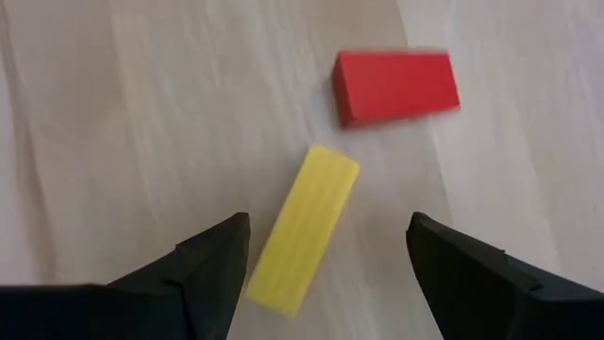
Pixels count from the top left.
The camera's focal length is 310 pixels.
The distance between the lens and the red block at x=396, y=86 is 134 mm.
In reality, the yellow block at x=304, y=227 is 24 mm wide.
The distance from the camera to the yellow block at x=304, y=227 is 131 mm.
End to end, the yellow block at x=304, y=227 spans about 74 mm.
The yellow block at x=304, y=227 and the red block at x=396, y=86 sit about 73 mm from each other.
